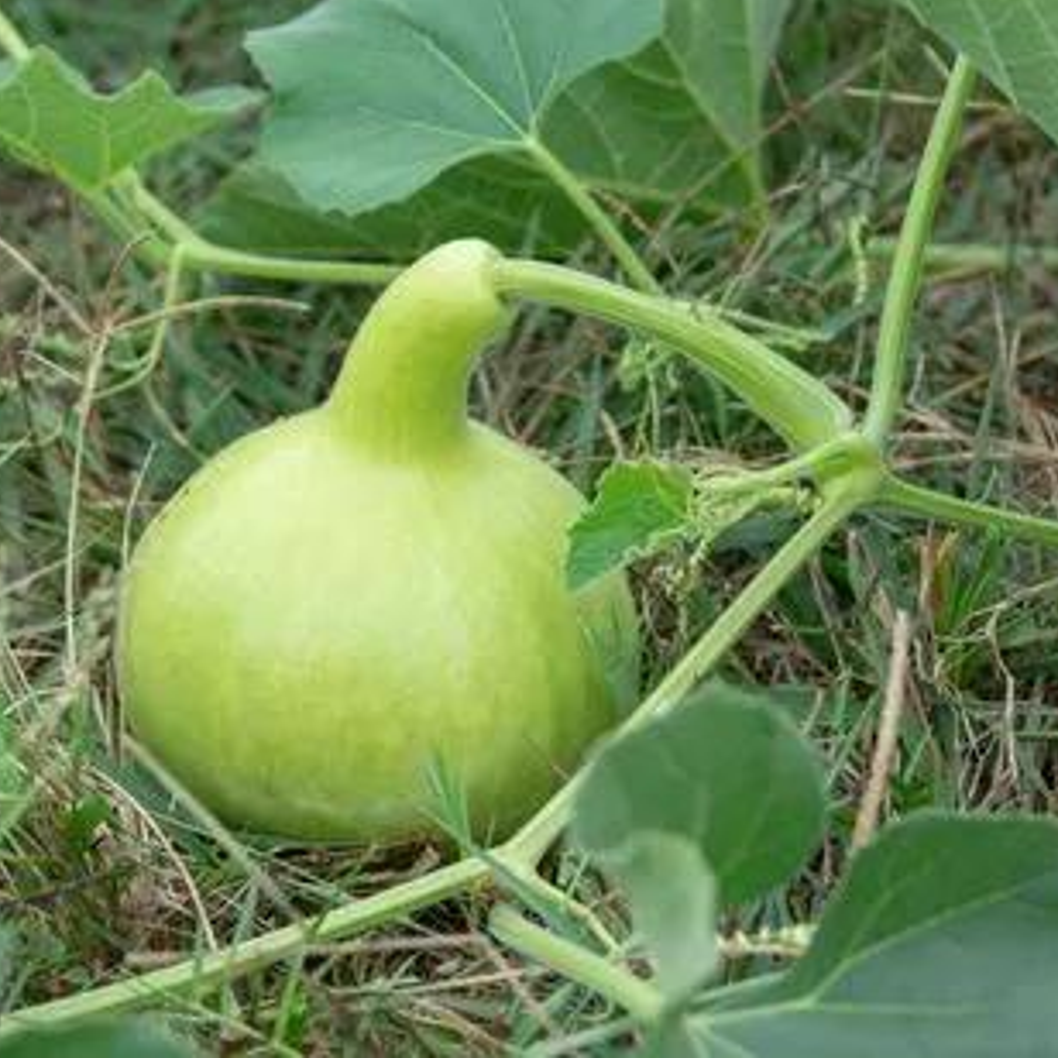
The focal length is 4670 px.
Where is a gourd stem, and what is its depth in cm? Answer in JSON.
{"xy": [915, 259], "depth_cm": 160.3}
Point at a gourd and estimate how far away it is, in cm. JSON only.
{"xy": [379, 599], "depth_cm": 151.9}
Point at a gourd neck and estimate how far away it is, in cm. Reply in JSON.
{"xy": [420, 355], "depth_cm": 154.7}
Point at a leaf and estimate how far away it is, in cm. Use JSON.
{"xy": [46, 108], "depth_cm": 170.2}
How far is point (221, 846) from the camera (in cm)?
155.5
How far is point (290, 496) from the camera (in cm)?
154.7
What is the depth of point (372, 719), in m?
1.517
